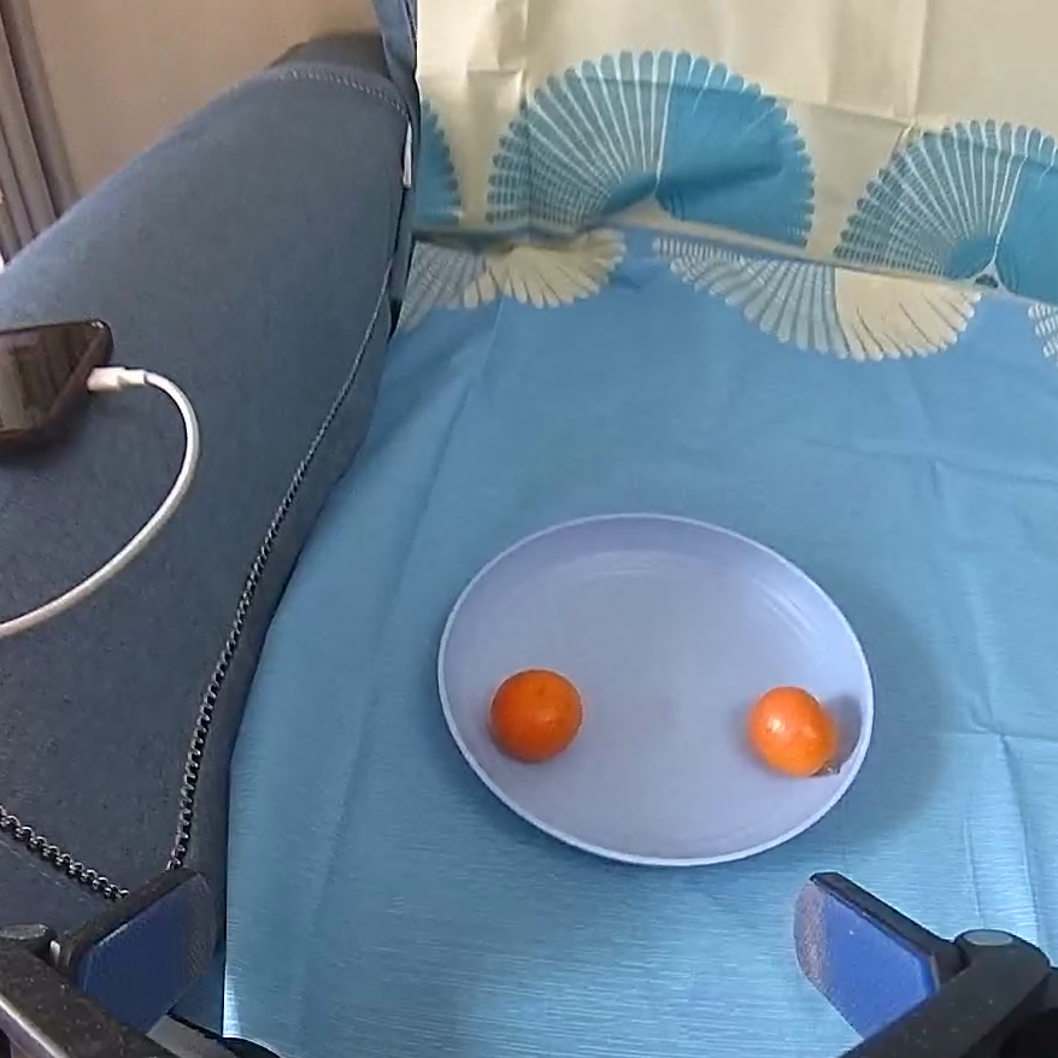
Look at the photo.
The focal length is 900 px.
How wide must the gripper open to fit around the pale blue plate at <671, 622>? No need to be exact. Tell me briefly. Something like 200 millimetres.
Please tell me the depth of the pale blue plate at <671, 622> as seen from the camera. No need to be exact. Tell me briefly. 438 millimetres.
